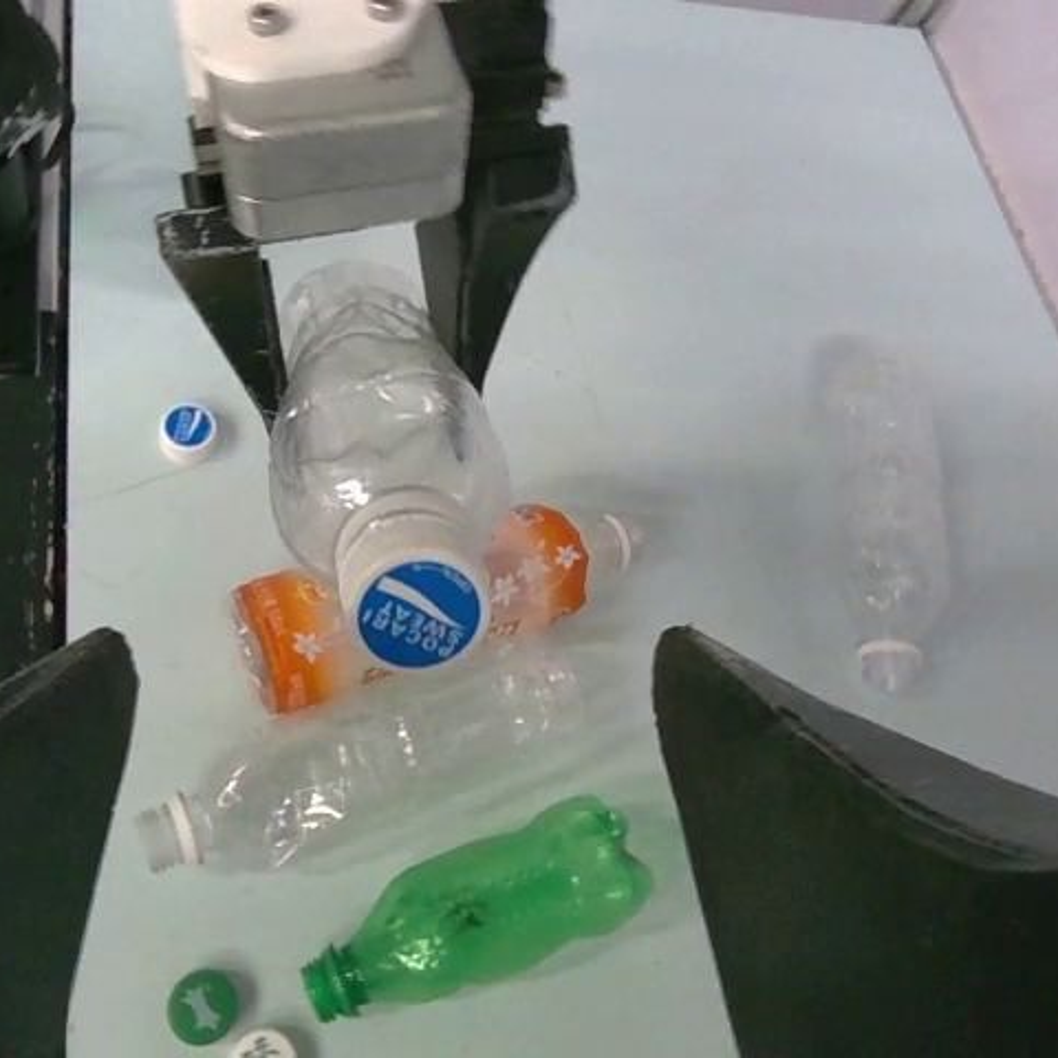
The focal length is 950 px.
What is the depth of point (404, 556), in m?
0.181
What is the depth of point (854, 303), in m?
0.672
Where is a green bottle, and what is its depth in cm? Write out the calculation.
Pixel: (538, 887)
Edges: (307, 987), (625, 850)
Size in pixels = √((625 - 307)² + (987 - 850)²) = 346 px
Physical size ≈ 15.2 cm
Distance = focal length · physical size / size in pixels = 950 · 15.2 / 346 = 41.7 cm
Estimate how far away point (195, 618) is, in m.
0.482
